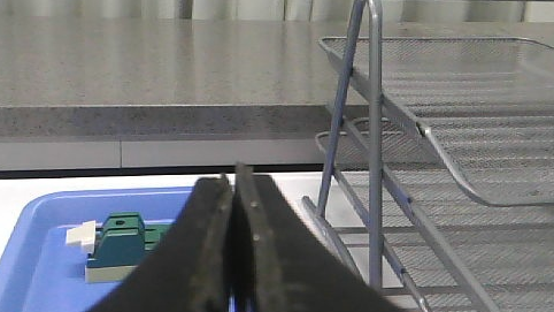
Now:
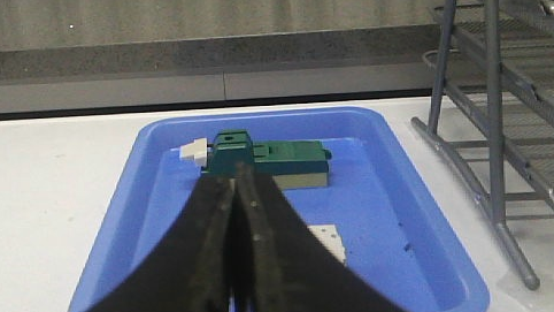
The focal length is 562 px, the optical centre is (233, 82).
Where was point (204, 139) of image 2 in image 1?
[93, 222]
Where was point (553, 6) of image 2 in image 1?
[427, 129]
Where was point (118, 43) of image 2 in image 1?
[9, 105]
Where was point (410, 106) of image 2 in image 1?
[302, 183]
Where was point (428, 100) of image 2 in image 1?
[318, 178]
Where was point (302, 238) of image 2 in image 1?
on the gripper
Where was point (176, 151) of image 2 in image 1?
[62, 230]
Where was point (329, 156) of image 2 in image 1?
hidden
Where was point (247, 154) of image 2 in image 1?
[138, 241]
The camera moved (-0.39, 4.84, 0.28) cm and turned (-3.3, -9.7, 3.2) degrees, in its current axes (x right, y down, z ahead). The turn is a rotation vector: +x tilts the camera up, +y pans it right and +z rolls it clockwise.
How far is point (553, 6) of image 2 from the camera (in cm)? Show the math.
In image 1: (427, 129)
Lens distortion: small
With the camera's turn undone = (427, 129) rotated by (3.3, 9.7, -3.2) degrees = (542, 84)
Disparity in y = 84 - 6 = 78 px
Pixels from centre = 84 - 82 = 2 px
Depth = (focal length * move down - pixels from centre * move ahead) / disparity = (562 * 4.84 - 2 * 0.28) / 78 = (2720.08 - 0.56) / 78 = 2719.52 / 78 = 34.9 cm
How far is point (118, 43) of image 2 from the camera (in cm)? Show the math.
In image 1: (9, 105)
Lens distortion: small
With the camera's turn undone = (9, 105) rotated by (3.3, 9.7, -3.2) degrees = (114, 81)
Disparity in y = 81 - 43 = 38 px
Pixels from centre = 81 - 82 = -1 px
Depth = (focal length * move down - pixels from centre * move ahead) / disparity = (562 * 4.84 - (-1) * 0.28) / 38 = (2720.08 - (-0.28)) / 38 = 2720.36 / 38 = 71.6 cm
